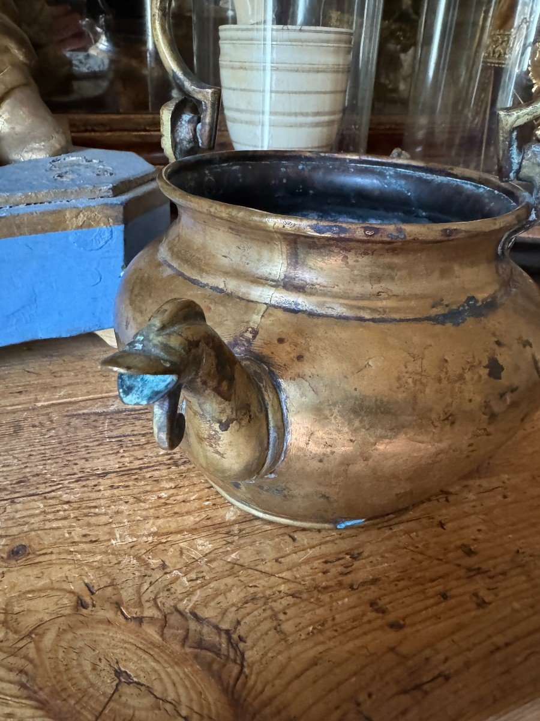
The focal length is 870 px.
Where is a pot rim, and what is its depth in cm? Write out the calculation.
Location: (350, 228)
Edge pixels: (161, 187), (529, 213)
Apparent size = √((529 − 161)² + (213 − 187)²) = 369 px
Physical size ≈ 14.3 cm
Distance = focal length × physical size ÷ apparent size = 870 × 14.3 ÷ 369 = 33.7 cm
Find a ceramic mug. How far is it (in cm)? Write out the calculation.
Location: (284, 84)
Edge pixels: (222, 94), (348, 76)
Apparent size = √((348 − 222)² + (94 − 76)²) = 127 px
Physical size ≈ 9.6 cm
Distance = focal length × physical size ÷ apparent size = 870 × 9.6 ÷ 127 = 65.8 cm
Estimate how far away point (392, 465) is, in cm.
34.1
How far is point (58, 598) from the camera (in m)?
0.368
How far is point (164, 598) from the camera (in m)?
0.370
